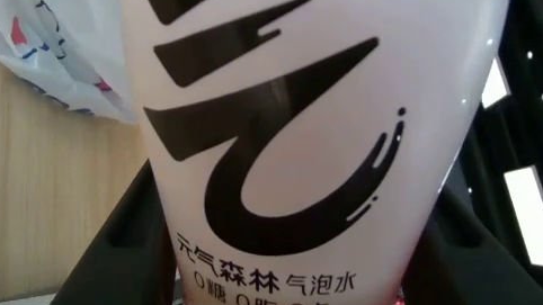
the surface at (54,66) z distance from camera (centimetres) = 16.5
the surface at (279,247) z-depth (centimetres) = 6.8
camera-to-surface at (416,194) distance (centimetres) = 6.8
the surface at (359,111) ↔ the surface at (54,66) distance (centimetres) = 16.1
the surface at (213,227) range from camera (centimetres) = 6.9
